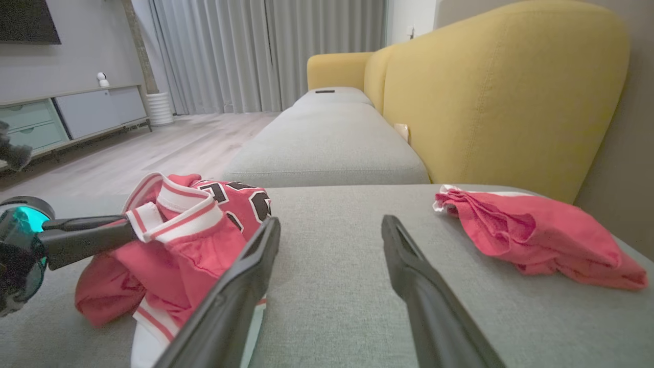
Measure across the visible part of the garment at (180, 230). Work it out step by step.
True size ≈ 13.8 cm
Endpoints: (113, 319), (217, 182)
Apparent size = √((217 - 113)² + (319 - 182)²) = 172 px
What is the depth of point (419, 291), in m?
0.072
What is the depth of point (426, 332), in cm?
6.4
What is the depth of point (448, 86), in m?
0.585
